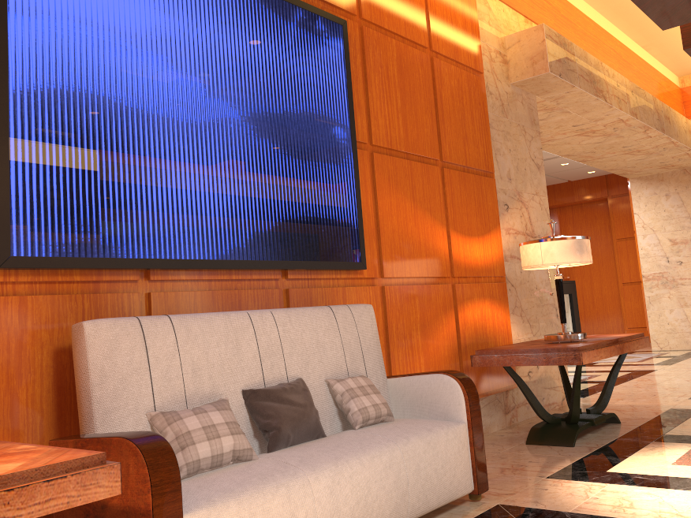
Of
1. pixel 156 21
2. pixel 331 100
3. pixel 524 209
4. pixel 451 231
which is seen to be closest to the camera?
pixel 156 21

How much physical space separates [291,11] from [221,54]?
621 mm

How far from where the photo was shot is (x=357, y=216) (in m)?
3.87

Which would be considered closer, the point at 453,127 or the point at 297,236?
the point at 297,236

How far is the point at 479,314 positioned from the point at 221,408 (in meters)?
2.74

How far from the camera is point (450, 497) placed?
3.03 metres

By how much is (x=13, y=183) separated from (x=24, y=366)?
0.63 m

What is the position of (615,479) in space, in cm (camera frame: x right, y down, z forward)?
(131, 107, 342)

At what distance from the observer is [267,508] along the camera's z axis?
7.34 ft

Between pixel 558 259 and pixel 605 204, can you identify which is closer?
pixel 558 259

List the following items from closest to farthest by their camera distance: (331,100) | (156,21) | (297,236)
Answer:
(156,21)
(297,236)
(331,100)

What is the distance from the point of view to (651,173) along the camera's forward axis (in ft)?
35.6

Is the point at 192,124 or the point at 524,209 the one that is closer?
the point at 192,124

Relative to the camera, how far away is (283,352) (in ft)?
9.78

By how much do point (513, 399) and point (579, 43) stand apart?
4122 mm

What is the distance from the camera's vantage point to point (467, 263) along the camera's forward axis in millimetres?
4860

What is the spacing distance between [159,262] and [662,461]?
2.77 m

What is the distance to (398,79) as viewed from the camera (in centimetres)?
446

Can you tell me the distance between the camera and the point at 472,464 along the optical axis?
3206 mm

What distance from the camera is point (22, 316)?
2443mm

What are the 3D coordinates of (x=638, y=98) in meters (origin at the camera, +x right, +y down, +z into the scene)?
(3.22, -1.76, 7.57)

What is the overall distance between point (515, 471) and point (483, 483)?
1.99 feet

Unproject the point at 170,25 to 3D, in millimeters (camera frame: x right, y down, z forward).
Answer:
(-762, -1018, 3006)
